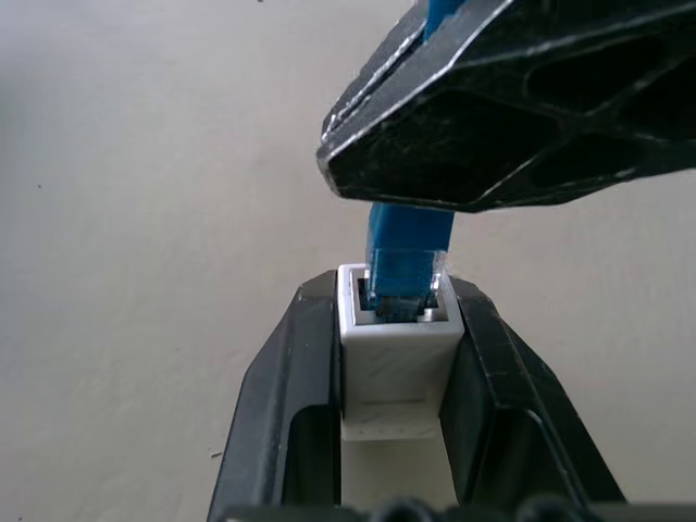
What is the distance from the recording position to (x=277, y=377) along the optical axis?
0.201 ft

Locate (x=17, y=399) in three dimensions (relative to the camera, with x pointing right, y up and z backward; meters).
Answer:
(-0.067, -0.028, -0.085)

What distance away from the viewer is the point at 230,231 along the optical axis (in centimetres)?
11.4

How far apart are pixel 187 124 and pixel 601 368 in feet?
0.448

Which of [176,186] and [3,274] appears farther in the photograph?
[176,186]

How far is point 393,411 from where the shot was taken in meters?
0.078

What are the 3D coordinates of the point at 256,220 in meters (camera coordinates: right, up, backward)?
(-0.025, 0.012, -0.118)

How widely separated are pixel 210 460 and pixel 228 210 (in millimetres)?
64

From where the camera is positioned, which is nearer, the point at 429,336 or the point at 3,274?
the point at 429,336

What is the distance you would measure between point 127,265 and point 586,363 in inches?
4.63

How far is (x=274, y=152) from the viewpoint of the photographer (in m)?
0.132

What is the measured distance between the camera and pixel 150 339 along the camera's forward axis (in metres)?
0.095

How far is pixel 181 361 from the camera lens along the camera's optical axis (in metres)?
0.094

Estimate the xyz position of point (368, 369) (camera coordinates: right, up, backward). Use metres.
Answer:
(0.003, -0.018, -0.072)

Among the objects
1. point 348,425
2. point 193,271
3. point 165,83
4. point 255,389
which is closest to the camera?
point 255,389

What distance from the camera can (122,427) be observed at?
3.34 inches

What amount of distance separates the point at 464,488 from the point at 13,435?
3.31 inches

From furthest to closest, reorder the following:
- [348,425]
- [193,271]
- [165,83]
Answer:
1. [165,83]
2. [193,271]
3. [348,425]

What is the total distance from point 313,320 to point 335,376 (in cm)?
1.3

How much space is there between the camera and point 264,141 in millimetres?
134

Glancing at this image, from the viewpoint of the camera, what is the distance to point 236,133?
13.4cm

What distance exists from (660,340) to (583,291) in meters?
0.024
